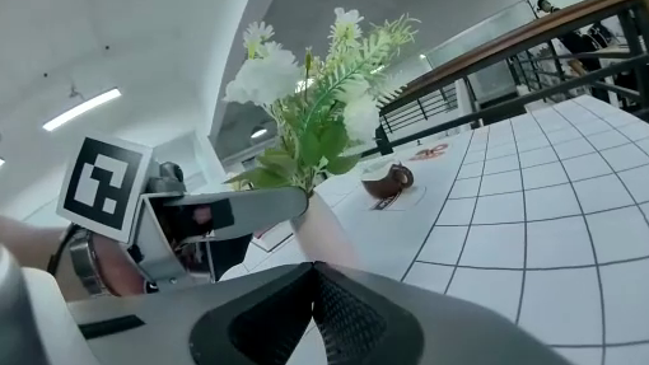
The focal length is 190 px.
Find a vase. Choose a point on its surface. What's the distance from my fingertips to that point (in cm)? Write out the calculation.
Where the fingertips would meet: at (303, 255), depth ~ 10.7 cm
Vase: at (322, 239), depth ~ 19.1 cm
Forward = object depth - fingertip depth = 19.1 - 10.7 = 8.4 cm
Right of the fingertips ~ 1.5 cm
Down from the fingertips ~ 2.4 cm
Distance = sqrt(forward**2 + right**2 + down**2) = sqrt(8.4**2 + 1.5**2 + 2.4**2) = 8.9 cm
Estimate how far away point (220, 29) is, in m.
1.635
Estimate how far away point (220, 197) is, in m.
0.126
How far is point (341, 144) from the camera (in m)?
0.161
